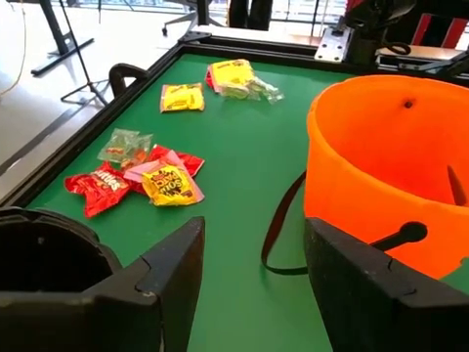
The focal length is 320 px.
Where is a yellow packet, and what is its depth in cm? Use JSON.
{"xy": [167, 186], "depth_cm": 37.2}
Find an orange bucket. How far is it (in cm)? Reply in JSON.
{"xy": [417, 156], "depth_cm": 34.0}
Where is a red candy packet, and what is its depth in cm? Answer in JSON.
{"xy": [102, 185], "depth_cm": 38.6}
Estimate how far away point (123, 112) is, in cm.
53.0
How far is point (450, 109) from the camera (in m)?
0.300
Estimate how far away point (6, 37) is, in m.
3.152
